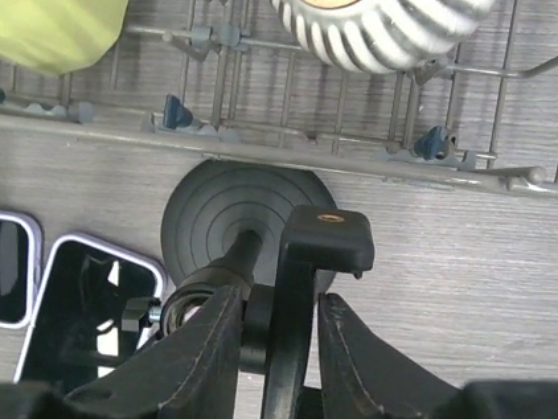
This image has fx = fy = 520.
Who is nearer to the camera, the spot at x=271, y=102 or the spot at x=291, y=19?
Closer: the spot at x=291, y=19

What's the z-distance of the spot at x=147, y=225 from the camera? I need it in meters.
It's about 0.33 metres away.

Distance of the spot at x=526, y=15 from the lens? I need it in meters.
0.30 metres from the camera.

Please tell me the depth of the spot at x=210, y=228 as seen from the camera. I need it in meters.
The camera is 0.31 metres from the spot at x=210, y=228.

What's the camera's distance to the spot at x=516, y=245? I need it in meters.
Close to 0.32 metres.

